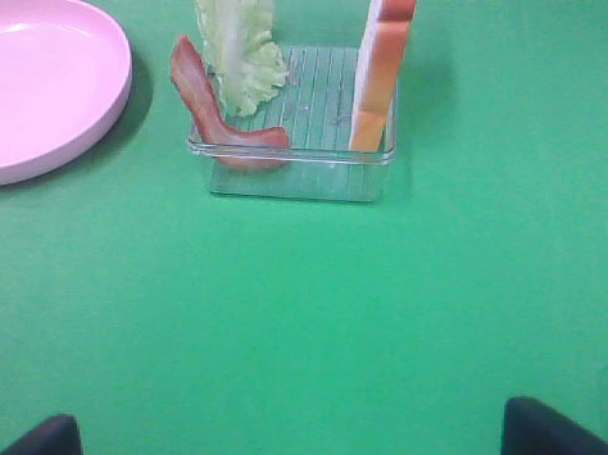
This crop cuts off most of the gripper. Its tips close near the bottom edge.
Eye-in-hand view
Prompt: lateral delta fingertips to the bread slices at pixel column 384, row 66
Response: right by 0.062 m

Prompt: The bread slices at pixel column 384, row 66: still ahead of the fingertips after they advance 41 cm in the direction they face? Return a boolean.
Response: false

